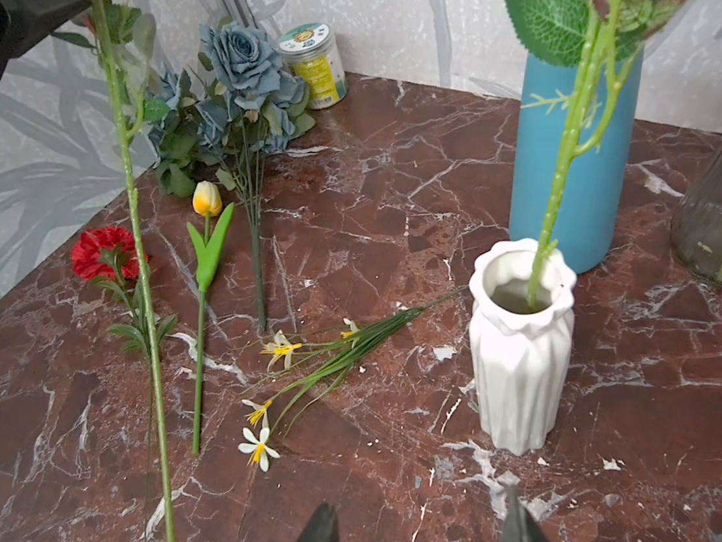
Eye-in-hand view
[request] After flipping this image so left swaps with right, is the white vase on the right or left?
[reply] left
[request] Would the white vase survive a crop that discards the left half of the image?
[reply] yes
